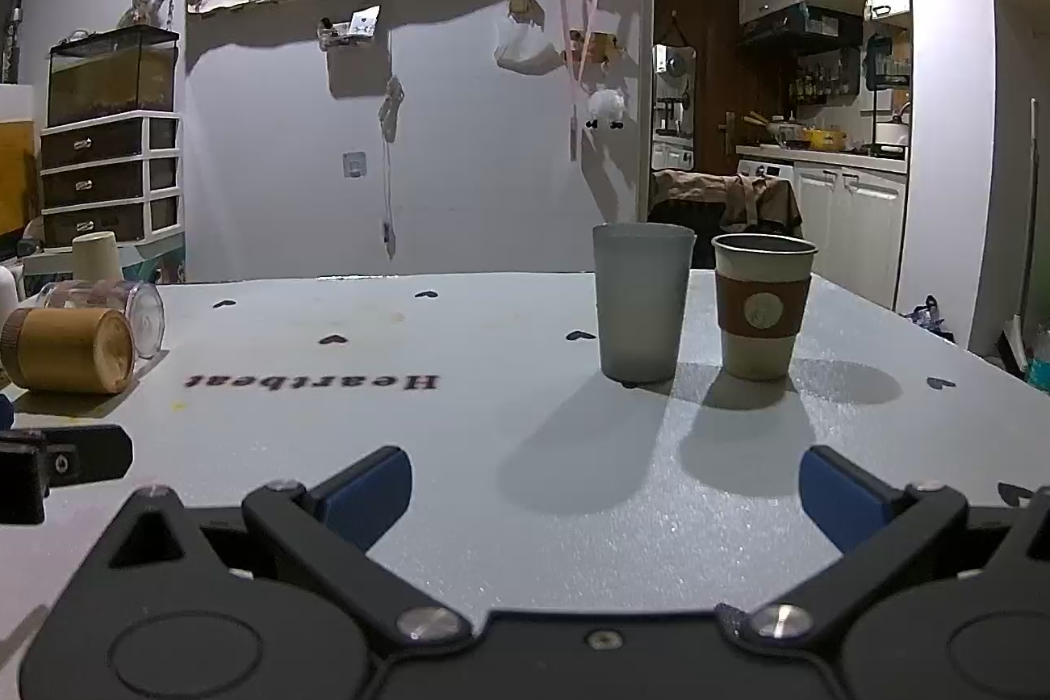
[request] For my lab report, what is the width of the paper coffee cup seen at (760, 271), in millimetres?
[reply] 68 mm
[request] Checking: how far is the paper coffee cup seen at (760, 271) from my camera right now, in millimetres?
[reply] 433 mm
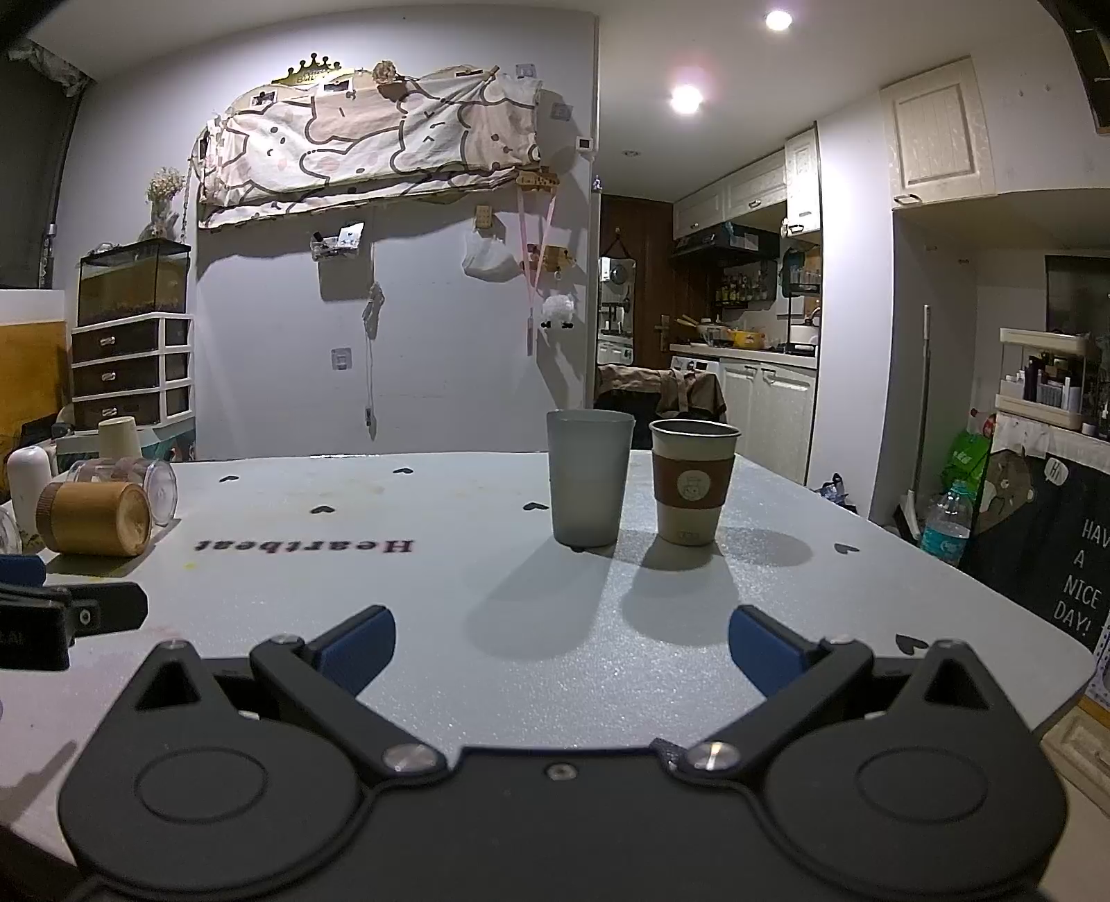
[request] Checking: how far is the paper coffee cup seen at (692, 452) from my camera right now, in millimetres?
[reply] 430 mm
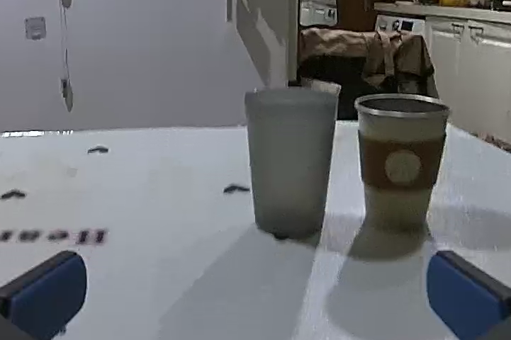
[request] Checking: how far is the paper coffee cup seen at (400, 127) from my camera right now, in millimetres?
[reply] 411 mm
